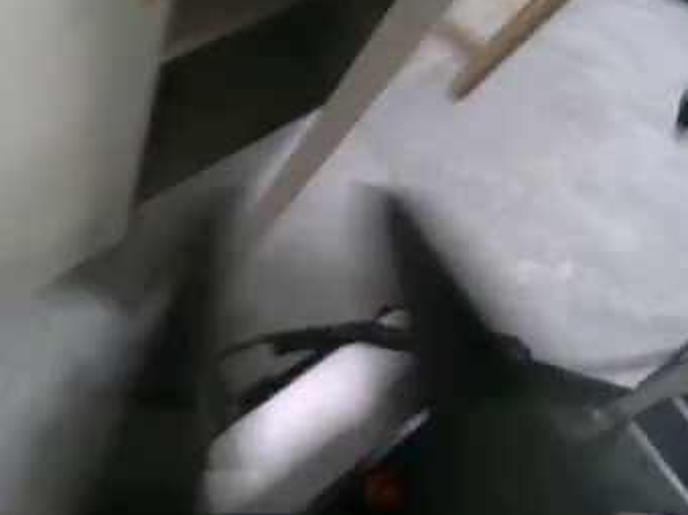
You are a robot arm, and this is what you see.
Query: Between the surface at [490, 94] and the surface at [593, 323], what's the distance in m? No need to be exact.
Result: roughly 0.37 m
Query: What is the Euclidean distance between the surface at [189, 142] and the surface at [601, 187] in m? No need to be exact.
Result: roughly 0.68 m
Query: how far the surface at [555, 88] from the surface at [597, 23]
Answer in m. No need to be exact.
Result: roughly 0.19 m
